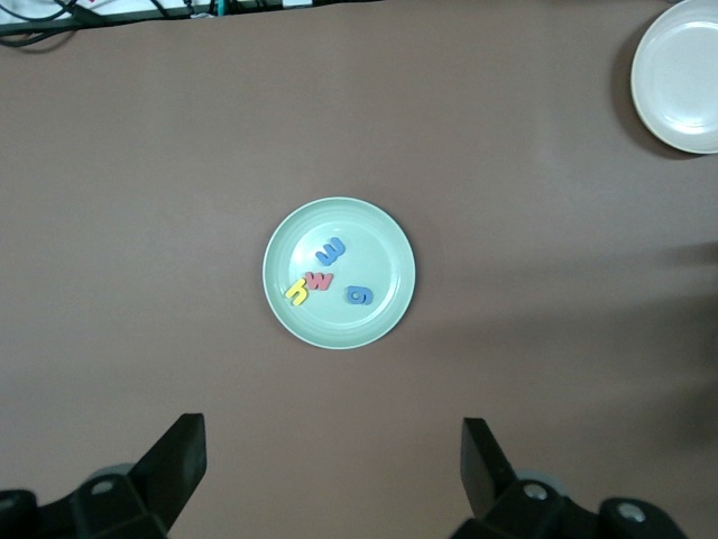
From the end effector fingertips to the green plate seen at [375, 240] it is 43.5 centimeters.
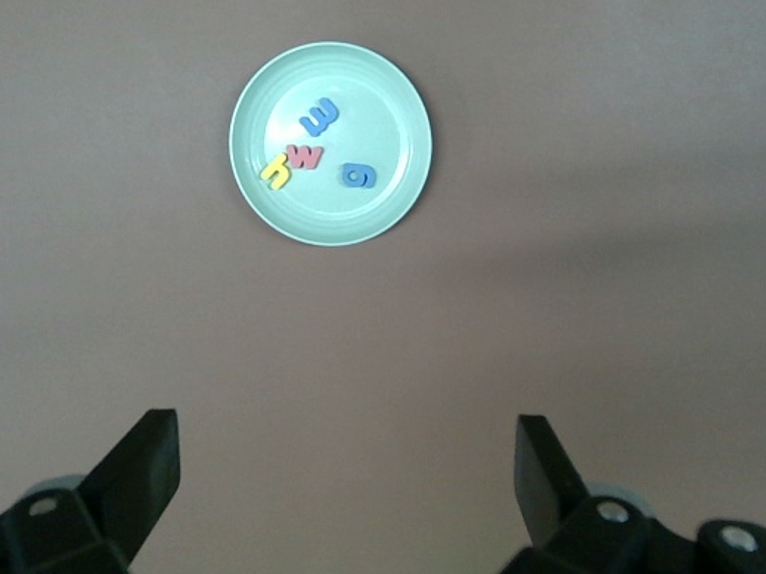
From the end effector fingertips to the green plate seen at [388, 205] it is 42.6 centimeters.
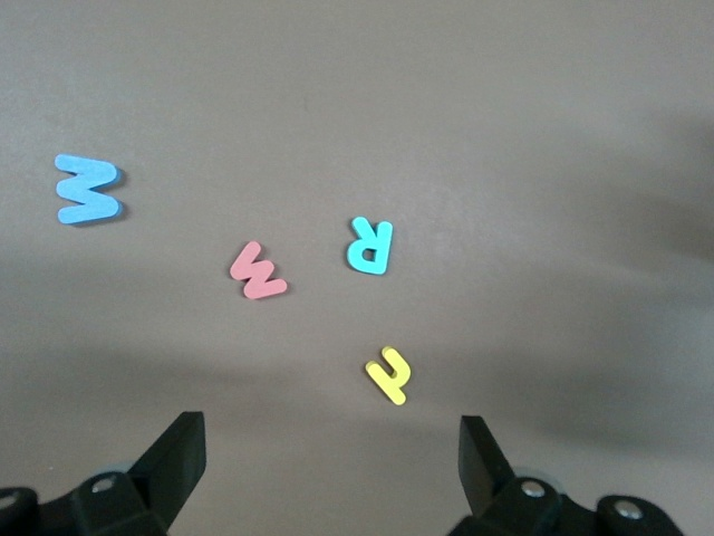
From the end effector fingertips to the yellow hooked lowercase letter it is 12.1 centimeters.
